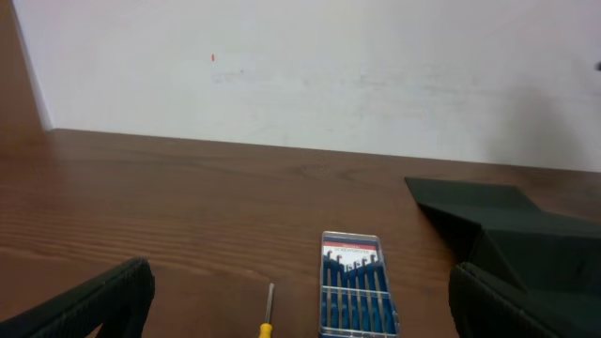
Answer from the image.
Question: which is nearer, point (81, 309) or point (300, 192)
Answer: Point (81, 309)

Question: distance from camera to point (437, 279)? Don't use digits.
Answer: Thirteen inches

Question: distance camera point (563, 254)
Don't use digits.
Answer: Twelve inches

Question: Compared to point (74, 314), how much farther from the lens is point (377, 282)? Don't use digits.
Answer: Ten inches

Question: depth of point (263, 27)
Don't use digits.
Answer: Twenty-one inches

Question: What distance is there between point (74, 314) and point (437, 279)? Don't use digits.
Answer: Fourteen inches

